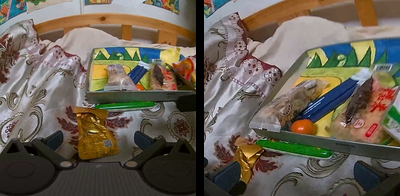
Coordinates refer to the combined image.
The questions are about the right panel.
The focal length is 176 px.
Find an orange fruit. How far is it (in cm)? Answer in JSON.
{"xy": [303, 127], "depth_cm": 24.2}
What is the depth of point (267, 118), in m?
0.241
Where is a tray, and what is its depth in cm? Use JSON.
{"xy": [330, 143], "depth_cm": 21.0}
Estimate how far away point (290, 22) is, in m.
0.432
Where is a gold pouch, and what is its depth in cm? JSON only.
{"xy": [248, 160], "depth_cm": 27.7}
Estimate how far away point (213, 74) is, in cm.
45.5
